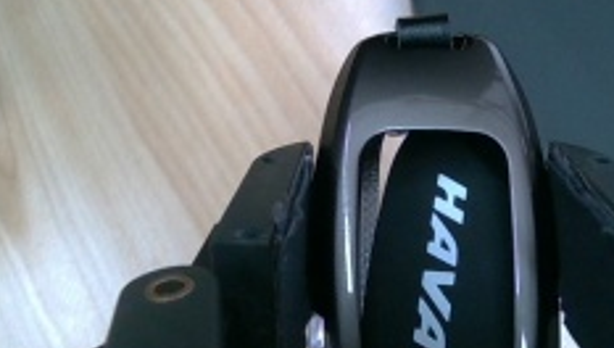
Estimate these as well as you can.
**If you stretched a string from the spot at (499, 32) straight to the spot at (502, 148), how long would it be?**
6in

**Which of the spot at (499, 32) and the glossy black key fob at (436, 275) is at the greater distance from the camera?**
the spot at (499, 32)

**The spot at (502, 148): more than 1in from the lens or not? Return a boolean.**
true

